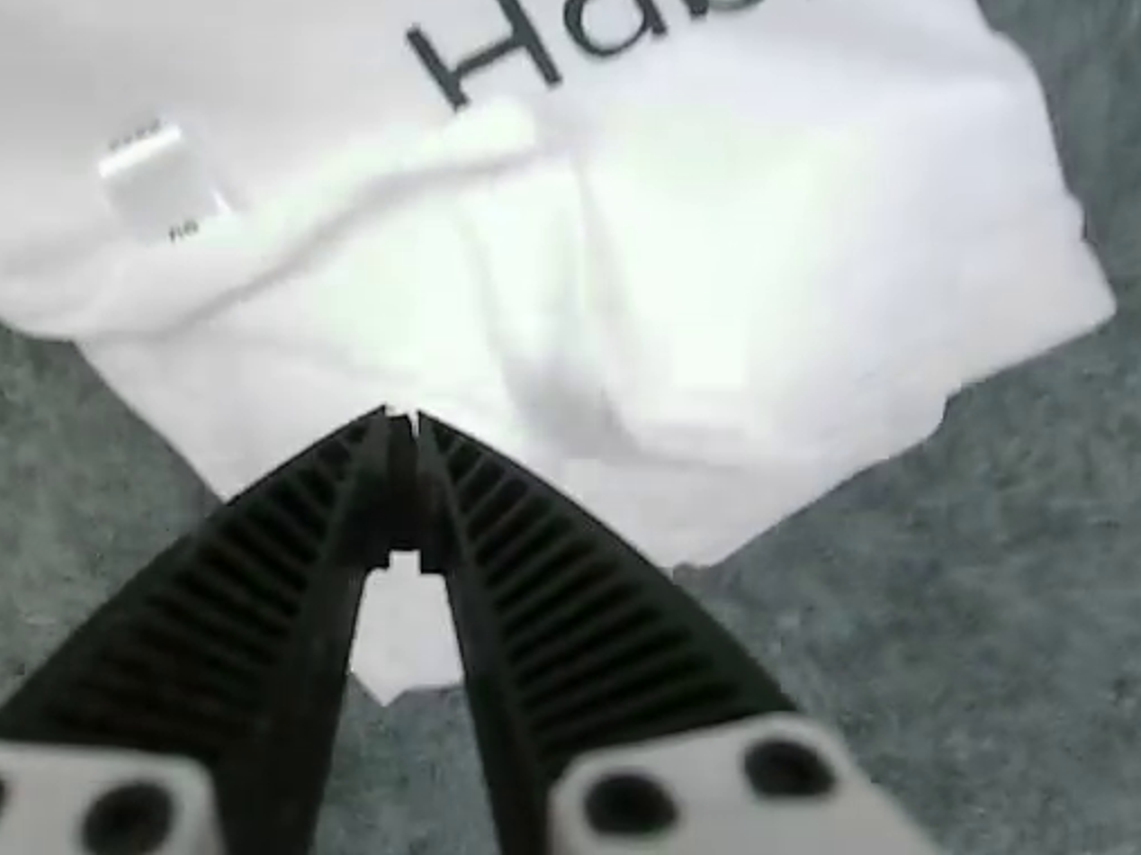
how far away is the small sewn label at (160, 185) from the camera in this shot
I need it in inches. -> 7.0 in
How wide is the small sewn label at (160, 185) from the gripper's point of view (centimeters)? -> 1.7 cm
